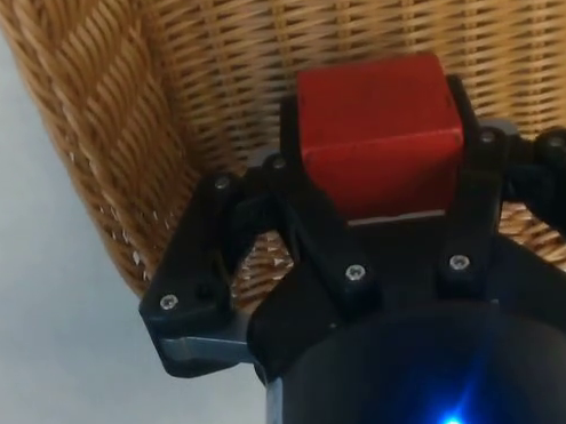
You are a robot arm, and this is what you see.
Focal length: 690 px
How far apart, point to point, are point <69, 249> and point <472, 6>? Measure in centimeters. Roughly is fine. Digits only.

23

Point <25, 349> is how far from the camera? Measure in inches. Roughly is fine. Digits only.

16

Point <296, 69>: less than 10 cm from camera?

no

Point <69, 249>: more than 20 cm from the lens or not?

yes

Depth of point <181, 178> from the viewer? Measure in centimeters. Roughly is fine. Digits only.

30

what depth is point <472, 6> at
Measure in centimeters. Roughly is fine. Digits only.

27

